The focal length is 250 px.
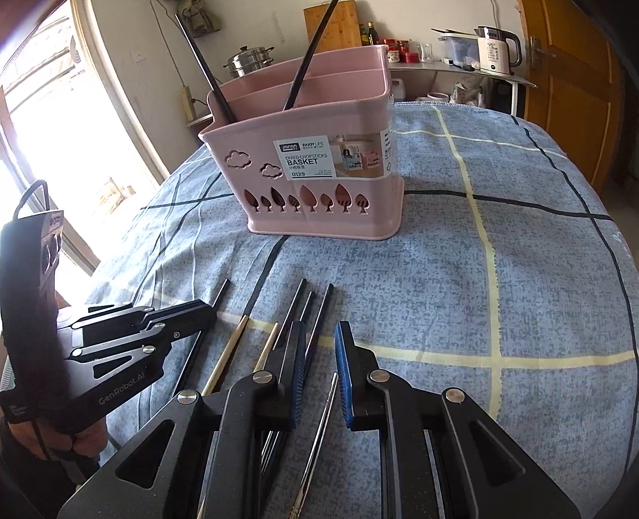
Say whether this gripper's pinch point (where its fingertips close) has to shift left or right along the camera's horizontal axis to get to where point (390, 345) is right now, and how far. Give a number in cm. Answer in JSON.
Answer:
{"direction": "right", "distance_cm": 4.1}

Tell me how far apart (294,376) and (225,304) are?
0.121 meters

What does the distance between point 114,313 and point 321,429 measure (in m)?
0.167

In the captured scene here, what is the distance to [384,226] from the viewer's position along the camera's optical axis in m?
0.183

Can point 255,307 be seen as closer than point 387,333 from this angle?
No

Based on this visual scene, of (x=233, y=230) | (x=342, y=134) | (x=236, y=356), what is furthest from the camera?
(x=233, y=230)

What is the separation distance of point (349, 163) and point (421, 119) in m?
0.289

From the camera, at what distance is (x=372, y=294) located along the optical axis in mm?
158

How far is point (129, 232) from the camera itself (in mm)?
331

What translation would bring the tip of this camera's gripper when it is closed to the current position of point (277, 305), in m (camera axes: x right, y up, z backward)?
(-0.029, 0.010, -0.041)

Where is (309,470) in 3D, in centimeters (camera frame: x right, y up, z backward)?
(-0.5, -10.8, -9.8)

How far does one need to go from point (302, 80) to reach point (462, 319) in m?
0.194

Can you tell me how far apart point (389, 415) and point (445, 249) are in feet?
0.452

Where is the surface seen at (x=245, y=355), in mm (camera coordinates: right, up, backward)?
(-48, -58, -152)

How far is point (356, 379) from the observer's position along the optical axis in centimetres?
7.7

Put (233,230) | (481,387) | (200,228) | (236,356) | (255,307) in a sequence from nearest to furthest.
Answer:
(481,387) < (236,356) < (255,307) < (233,230) < (200,228)

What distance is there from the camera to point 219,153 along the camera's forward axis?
0.166m

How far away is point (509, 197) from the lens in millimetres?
177

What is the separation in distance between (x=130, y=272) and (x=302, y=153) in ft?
0.882

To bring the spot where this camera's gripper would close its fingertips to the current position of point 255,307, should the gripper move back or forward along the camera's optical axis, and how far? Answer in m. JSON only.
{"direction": "forward", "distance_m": 0.045}

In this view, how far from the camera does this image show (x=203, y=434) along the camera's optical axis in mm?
58

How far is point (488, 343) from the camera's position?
0.114 metres

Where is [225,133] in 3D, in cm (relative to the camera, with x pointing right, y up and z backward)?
(-6.6, 9.7, -14.8)

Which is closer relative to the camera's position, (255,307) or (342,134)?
(342,134)

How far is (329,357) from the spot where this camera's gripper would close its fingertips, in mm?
20

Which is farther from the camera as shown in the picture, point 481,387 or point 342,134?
point 342,134

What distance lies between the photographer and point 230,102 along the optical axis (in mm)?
168
